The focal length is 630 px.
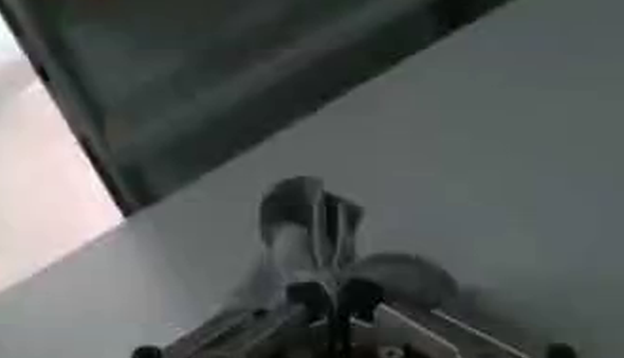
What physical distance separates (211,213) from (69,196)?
127.2 cm

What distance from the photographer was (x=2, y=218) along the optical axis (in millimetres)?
1663

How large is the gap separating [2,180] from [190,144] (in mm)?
539

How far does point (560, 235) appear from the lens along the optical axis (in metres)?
0.338

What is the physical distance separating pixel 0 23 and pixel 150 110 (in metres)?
0.569

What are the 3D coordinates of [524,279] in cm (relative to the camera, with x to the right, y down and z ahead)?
(10.7, 5.0, 32.2)

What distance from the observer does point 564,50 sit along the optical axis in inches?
21.09

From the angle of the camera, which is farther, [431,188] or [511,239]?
[431,188]

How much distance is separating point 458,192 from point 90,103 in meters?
1.198

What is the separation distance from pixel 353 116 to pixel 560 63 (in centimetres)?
19.3

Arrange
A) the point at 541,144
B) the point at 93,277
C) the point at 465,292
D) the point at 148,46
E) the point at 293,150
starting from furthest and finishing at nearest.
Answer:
the point at 148,46, the point at 293,150, the point at 93,277, the point at 541,144, the point at 465,292

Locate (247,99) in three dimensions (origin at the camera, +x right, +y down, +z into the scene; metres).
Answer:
(-0.121, -0.151, 1.166)

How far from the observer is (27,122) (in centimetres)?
160.1

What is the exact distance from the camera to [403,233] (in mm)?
403

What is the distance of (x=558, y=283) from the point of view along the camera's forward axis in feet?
1.016

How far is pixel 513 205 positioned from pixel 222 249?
0.726ft

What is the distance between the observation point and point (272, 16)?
152.8cm

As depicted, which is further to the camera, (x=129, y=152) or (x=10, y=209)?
(x=10, y=209)

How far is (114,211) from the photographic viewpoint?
1.733m

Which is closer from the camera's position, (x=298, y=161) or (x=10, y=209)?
(x=298, y=161)

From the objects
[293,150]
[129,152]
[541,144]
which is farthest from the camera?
[129,152]

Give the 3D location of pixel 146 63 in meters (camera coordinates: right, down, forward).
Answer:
(-0.390, -0.274, 1.455)

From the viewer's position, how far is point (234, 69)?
125.7 centimetres
